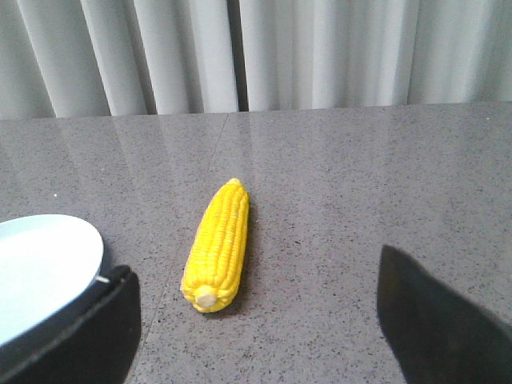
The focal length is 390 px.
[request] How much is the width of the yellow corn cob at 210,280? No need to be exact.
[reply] about 5 cm
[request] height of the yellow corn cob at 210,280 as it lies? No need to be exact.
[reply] about 5 cm
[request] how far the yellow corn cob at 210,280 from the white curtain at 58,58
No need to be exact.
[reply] about 58 cm
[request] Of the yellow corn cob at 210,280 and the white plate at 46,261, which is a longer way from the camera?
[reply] the white plate
